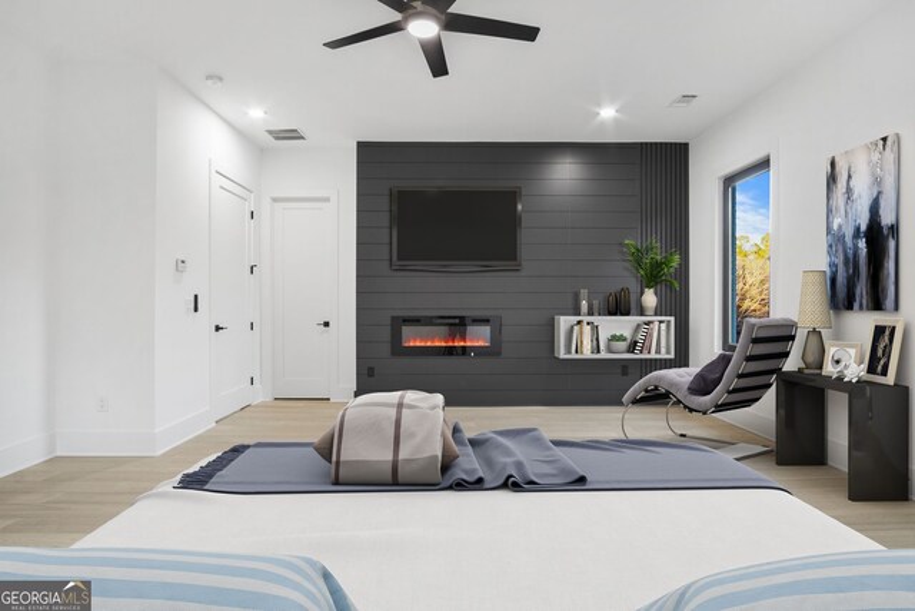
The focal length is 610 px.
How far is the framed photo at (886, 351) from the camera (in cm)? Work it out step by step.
Endpoints: (891, 317), (879, 383)
True size ≈ 37.2 cm
Apparent size = √((891 - 879)² + (383 - 317)²) = 67 px
Distance from the camera = focal length · true size / apparent size = 610 · 37.2 / 67 = 338.7 cm
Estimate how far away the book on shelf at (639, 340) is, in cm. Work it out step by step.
Endpoints: (644, 321), (636, 354)
True size ≈ 34.2 cm
Apparent size = √((644 - 636)² + (354 - 321)²) = 34 px
Distance from the camera = focal length · true size / apparent size = 610 · 34.2 / 34 = 613.6 cm
